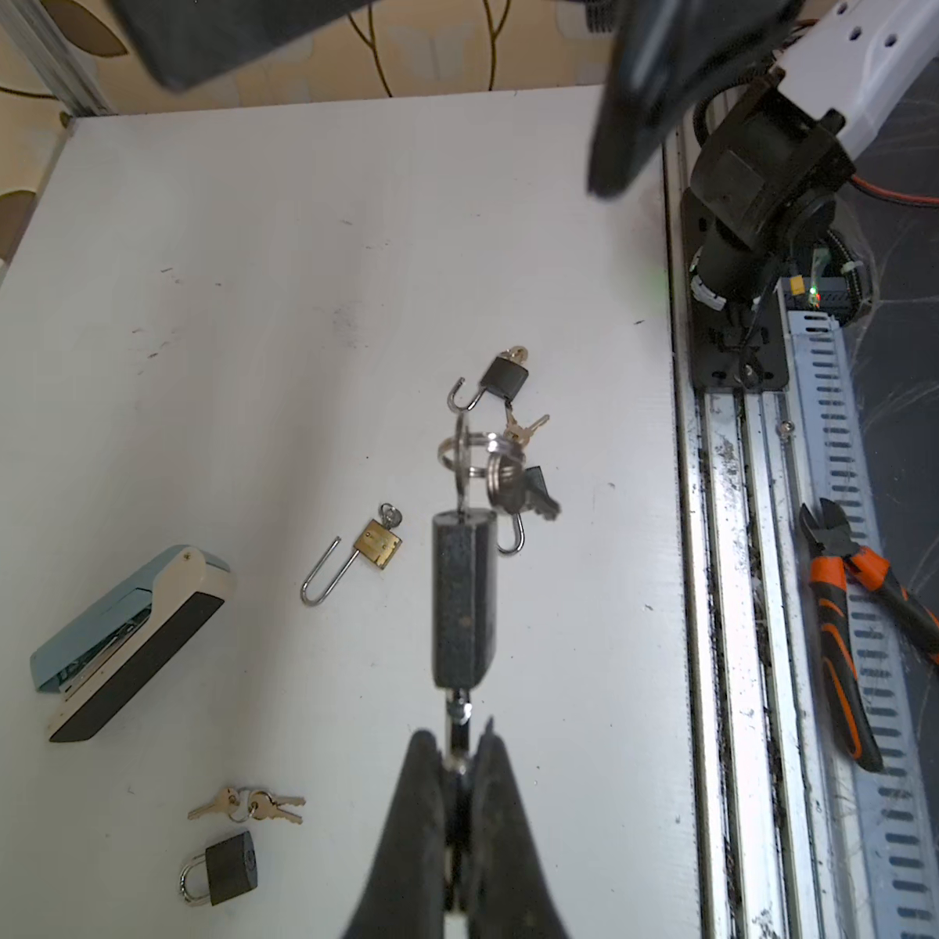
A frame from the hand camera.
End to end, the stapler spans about fourteen centimetres.
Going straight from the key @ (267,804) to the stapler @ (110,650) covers sixteen centimetres.
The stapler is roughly seven centimetres across.
